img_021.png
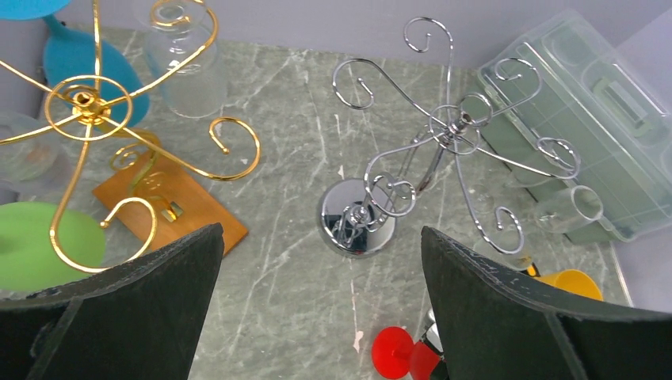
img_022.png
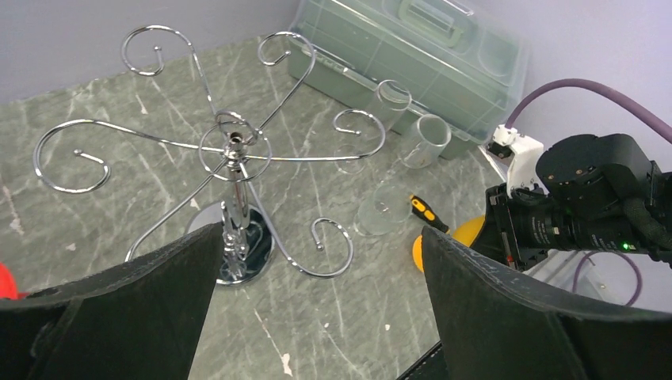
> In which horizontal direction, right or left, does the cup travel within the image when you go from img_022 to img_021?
right
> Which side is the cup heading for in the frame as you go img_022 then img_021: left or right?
right
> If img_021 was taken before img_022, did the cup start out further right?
yes
